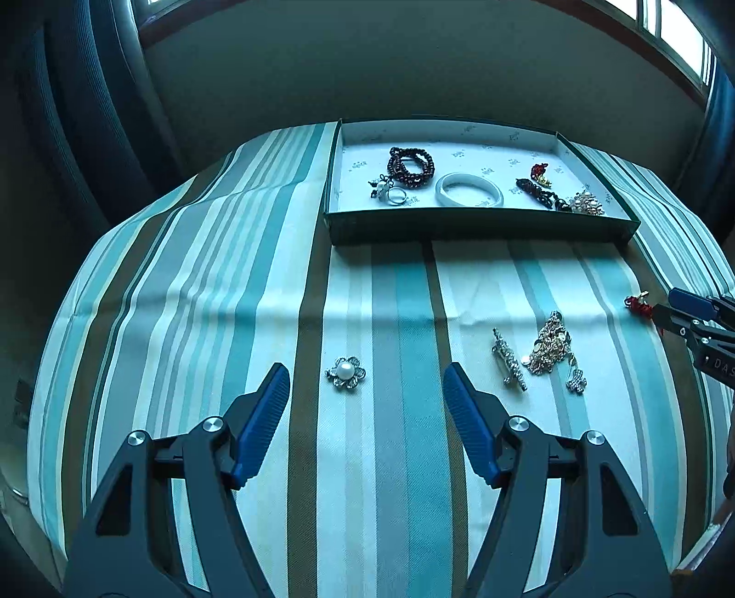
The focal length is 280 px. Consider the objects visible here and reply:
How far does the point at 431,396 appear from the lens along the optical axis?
0.15 m

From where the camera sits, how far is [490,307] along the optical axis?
181 millimetres

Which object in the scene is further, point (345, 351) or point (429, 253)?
point (429, 253)

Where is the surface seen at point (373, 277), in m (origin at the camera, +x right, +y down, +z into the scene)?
(0.004, -0.015, 0.203)

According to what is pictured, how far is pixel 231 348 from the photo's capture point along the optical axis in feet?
0.58

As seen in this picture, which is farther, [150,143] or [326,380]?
[150,143]

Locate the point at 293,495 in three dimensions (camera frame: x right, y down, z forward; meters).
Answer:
(-0.040, 0.107, 0.123)

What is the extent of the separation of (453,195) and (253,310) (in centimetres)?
20.7

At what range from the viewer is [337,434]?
0.468 ft

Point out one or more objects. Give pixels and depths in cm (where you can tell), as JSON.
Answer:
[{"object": "dark bead bracelet", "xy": [411, 167]}, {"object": "rhinestone bar brooch", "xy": [509, 360], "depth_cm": 15.0}, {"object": "small bow pendant", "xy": [577, 381], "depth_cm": 14.2}, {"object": "white bangle", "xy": [469, 190]}, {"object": "striped cloth", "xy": [257, 285], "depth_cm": 20.7}, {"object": "pearl flower brooch", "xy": [346, 373], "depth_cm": 15.8}]

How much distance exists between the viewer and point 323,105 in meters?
0.58

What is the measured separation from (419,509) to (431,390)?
0.229ft

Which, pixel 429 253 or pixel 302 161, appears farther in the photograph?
pixel 302 161

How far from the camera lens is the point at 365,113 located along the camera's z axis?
60.4 centimetres

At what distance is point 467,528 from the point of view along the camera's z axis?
4.12 inches

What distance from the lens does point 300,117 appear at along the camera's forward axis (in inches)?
23.75

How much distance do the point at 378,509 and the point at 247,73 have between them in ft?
2.65

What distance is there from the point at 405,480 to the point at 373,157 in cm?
31.6
